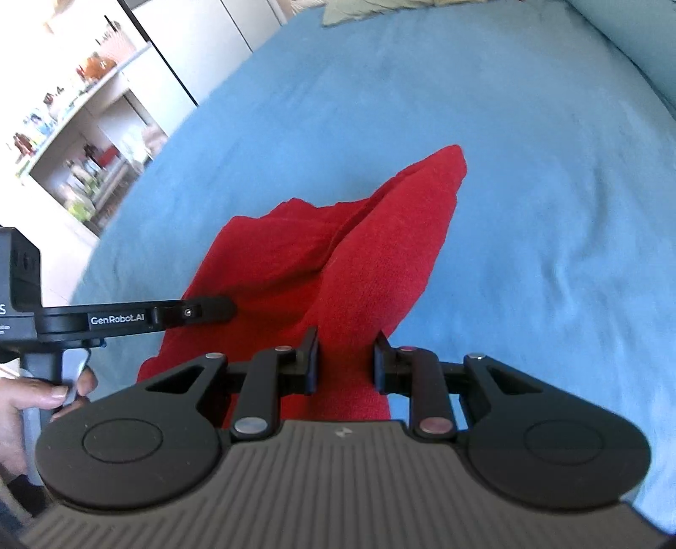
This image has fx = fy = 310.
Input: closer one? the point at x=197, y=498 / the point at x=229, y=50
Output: point at x=197, y=498
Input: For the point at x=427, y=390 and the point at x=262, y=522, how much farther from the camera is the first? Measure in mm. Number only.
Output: 38
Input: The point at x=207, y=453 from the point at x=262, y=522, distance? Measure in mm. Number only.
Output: 19
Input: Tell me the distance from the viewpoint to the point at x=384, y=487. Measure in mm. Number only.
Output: 42
